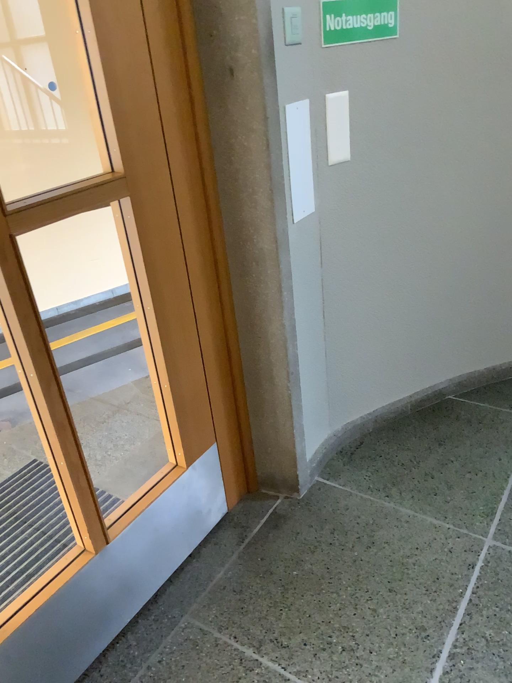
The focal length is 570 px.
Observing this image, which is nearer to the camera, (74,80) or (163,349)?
(74,80)

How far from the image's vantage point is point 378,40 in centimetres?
173

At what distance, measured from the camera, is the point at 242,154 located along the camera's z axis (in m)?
1.52

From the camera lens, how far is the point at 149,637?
1.61 metres

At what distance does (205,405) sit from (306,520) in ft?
1.78

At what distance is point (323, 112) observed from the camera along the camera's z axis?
1.70m

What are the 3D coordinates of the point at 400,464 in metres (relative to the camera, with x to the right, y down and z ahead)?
(0.55, 0.49, 2.14)

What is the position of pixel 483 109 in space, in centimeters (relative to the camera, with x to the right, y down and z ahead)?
(81, -80, 202)

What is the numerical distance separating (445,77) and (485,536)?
4.93 ft

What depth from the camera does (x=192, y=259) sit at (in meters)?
1.61

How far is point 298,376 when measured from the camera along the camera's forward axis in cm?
188

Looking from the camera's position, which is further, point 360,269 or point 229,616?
point 360,269

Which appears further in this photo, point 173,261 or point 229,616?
point 229,616

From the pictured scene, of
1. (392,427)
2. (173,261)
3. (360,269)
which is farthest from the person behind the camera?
(392,427)

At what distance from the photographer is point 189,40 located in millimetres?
1423

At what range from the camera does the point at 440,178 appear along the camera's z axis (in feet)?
6.76

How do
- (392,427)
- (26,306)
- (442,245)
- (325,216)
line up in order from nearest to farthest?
1. (26,306)
2. (325,216)
3. (442,245)
4. (392,427)

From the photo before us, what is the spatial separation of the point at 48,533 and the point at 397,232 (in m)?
1.66

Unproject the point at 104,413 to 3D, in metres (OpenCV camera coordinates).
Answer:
(-0.71, 0.37, 2.65)

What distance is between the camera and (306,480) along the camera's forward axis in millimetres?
2043

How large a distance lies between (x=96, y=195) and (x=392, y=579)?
136 cm

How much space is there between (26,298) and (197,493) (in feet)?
3.02

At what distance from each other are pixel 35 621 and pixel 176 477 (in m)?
0.54
